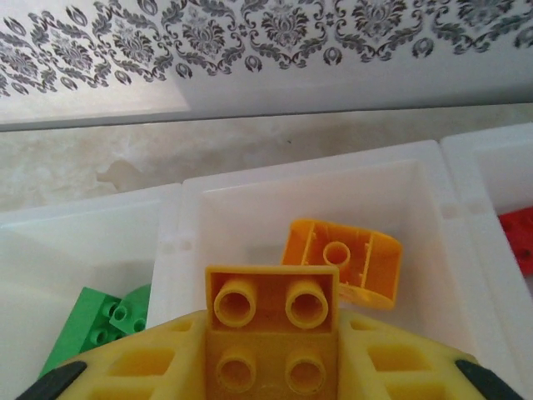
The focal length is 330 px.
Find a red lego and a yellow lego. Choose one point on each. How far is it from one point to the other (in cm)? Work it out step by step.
Red lego: at (517, 222), depth ≈ 17.0 cm
Yellow lego: at (367, 256), depth ≈ 16.0 cm
Difference in the image plane ≈ 8.4 cm
Depth difference = 17.0 − 16.0 = 1.0 cm
Total distance = √(difference in the image plane² + depth difference²) = √(8.4² + 1.0²) = 8.5 cm
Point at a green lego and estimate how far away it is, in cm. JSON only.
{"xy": [87, 329], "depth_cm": 19.1}
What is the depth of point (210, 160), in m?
0.271
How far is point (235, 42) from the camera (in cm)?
23.6
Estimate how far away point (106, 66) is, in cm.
27.3
